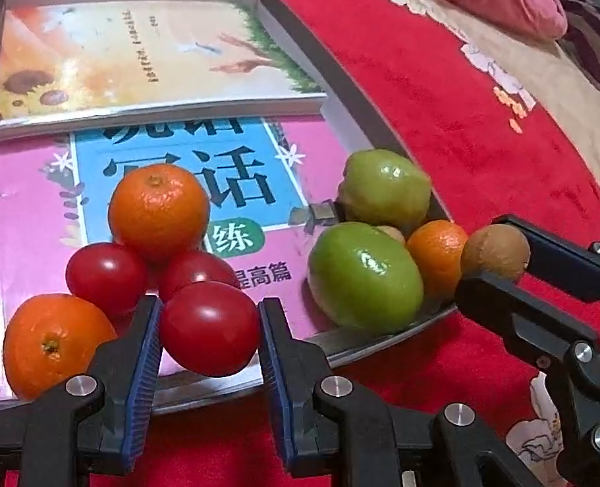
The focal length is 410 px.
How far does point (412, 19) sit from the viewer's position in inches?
15.94

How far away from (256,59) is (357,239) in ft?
0.54

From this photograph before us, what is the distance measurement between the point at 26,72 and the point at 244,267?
0.550ft

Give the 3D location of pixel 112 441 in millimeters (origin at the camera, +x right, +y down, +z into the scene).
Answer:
(-33, 39, 64)

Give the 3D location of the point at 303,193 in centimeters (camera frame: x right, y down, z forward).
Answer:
(0.2, -2.6, 21.7)

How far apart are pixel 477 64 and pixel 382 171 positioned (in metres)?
0.31

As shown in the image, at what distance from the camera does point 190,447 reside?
0.14 meters

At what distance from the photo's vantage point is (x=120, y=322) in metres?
0.14

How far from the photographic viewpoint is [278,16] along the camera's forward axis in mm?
293

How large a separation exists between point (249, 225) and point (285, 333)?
0.10m

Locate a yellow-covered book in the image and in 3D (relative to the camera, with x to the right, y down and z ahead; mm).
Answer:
(150,63), at (-89, -110, 219)

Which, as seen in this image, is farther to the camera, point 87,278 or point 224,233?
point 224,233

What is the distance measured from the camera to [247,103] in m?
0.23

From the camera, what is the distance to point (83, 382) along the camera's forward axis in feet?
0.24

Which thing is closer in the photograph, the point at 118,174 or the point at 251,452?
the point at 251,452

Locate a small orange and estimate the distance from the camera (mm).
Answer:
(438, 257), 178 mm

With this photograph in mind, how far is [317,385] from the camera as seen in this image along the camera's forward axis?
0.08 m

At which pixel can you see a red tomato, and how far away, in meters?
[209, 330], 0.104 meters

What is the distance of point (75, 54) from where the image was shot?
7.93 inches

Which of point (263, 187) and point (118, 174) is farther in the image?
point (263, 187)
